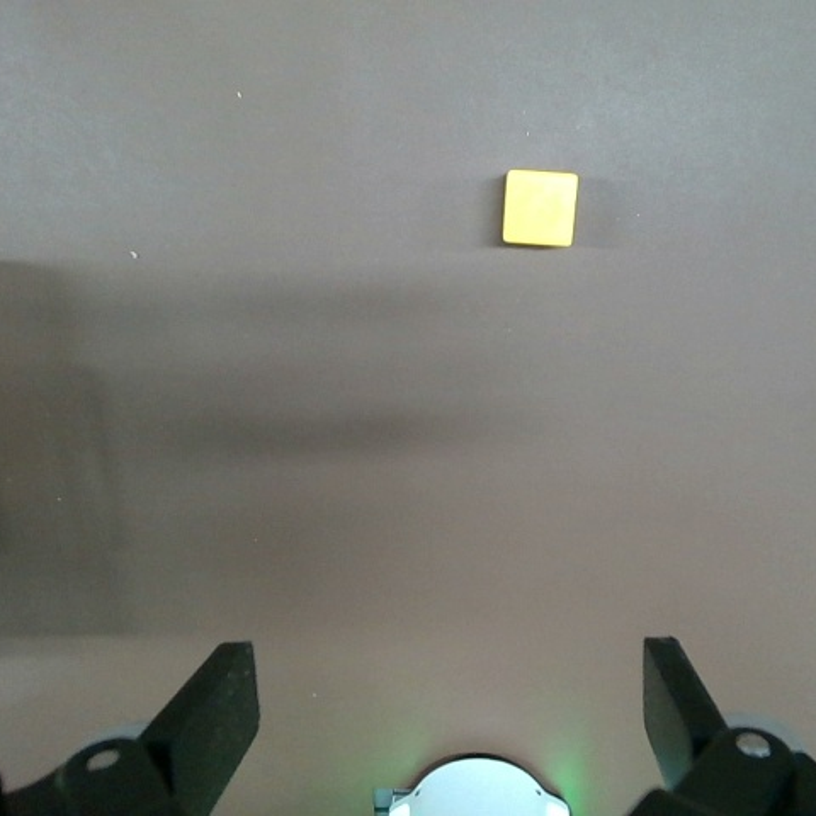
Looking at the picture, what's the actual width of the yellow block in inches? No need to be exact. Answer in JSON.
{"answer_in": 2}
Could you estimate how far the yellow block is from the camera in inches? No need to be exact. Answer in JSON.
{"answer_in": 18}
